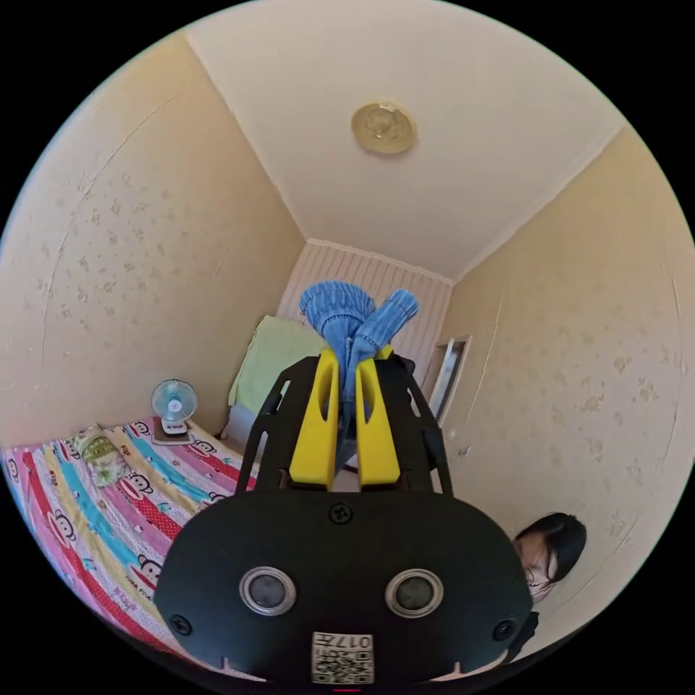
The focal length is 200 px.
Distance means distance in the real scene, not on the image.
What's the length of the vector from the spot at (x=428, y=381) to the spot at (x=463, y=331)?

0.7 m

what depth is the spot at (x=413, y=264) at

2.3 m

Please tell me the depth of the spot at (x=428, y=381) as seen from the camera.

2.2 m

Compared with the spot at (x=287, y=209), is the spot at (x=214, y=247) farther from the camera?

No

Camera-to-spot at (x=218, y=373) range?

1.7 m

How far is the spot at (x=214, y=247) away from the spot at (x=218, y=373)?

1.1 m

